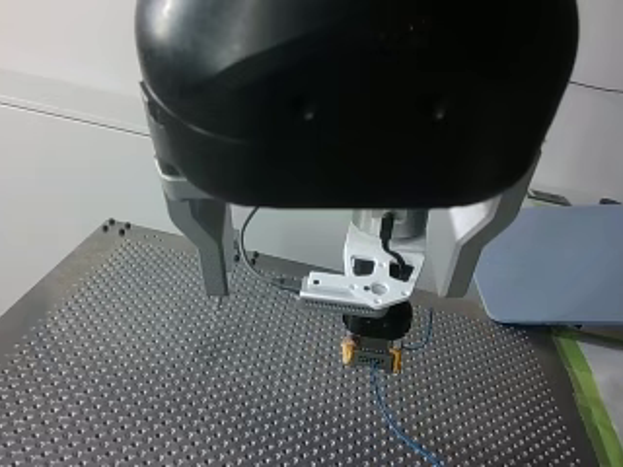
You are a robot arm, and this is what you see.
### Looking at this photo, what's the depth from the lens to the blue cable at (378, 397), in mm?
776 mm

